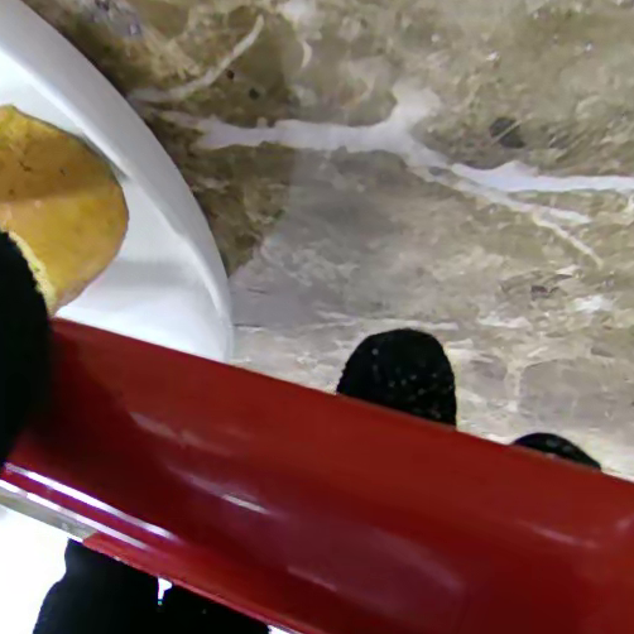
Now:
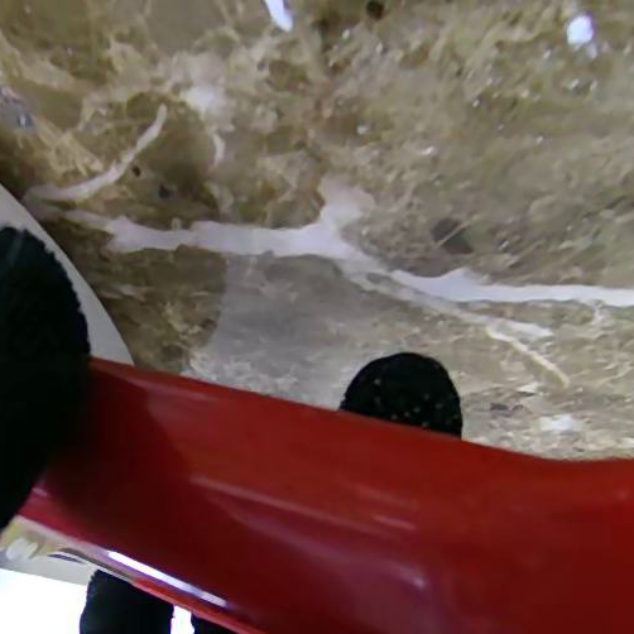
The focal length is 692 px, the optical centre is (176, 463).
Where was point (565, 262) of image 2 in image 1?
[604, 155]
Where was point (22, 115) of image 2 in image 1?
[132, 25]
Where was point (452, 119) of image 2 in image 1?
[514, 29]
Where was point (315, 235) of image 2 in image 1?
[385, 132]
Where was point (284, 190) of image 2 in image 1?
[362, 91]
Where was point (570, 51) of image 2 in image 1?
out of view
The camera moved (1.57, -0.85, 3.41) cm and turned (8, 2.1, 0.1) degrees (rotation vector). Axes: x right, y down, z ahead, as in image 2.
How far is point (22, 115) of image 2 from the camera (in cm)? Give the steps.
Same point in image 1: (132, 25)
Lens distortion: small
Without the rotation = (132, 25) rotated by (-8, -2.1, -0.1) degrees = (110, 149)
Parallax in x = 110 − 22 = 88 px
Pixels from centre = 110 − 176 = -66 px
Depth = (focal length × move right − pixels from centre × move ahead) ÷ parallax = (692 × 1.57 − (-66) × 3.41) ÷ 88 = (1086.44 − (-225.06)) ÷ 88 = 1311.5 ÷ 88 = 14.9 cm
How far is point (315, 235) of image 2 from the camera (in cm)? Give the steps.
Same point in image 1: (385, 132)
Lens distortion: small
Without the rotation = (385, 132) rotated by (-8, -2.1, -0.1) degrees = (347, 246)
Parallax in x = 347 − 315 = 32 px
Pixels from centre = 347 − 176 = 171 px
Depth = (focal length × move right − pixels from centre × move ahead) ÷ parallax = (692 × 1.57 − 171 × 3.41) ÷ 32 = (1086.44 − 583.11) ÷ 32 = 503.33 ÷ 32 = 15.7 cm
